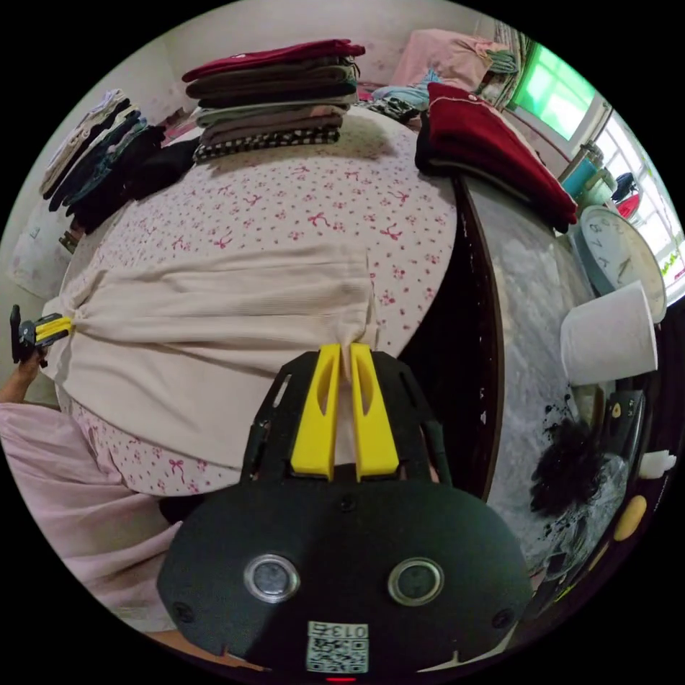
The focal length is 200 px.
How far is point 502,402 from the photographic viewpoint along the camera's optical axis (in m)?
0.212

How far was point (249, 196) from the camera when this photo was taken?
34.1 cm

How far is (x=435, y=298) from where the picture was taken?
30.1 centimetres

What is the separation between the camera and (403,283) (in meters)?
0.287

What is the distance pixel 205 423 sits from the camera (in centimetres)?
22.7

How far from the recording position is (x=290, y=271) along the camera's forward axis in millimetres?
281

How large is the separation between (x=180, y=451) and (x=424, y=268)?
0.473m

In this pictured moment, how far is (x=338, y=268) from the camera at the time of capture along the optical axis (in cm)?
27.9

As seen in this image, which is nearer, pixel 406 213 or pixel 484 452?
pixel 484 452

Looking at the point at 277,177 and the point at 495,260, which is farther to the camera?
the point at 277,177

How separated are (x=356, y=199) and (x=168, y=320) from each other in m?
0.393

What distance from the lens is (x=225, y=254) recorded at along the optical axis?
294 mm

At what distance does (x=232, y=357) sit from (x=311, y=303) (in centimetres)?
12.8

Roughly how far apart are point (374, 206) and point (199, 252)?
0.340m

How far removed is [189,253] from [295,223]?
21.8 centimetres

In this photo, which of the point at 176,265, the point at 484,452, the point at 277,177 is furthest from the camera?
the point at 277,177

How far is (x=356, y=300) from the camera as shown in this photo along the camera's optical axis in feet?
0.863

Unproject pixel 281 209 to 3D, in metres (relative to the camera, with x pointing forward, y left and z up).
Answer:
(0.327, 0.116, 0.252)

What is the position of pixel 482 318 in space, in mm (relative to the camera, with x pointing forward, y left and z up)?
(285, -229, 40)

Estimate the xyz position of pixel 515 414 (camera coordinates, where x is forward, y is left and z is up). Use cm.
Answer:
(20.5, -23.7, -9.7)

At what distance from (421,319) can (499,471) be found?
0.244 meters

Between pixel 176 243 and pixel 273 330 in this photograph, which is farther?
pixel 176 243

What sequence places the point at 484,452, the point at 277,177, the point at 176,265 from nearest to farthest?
the point at 484,452 → the point at 176,265 → the point at 277,177
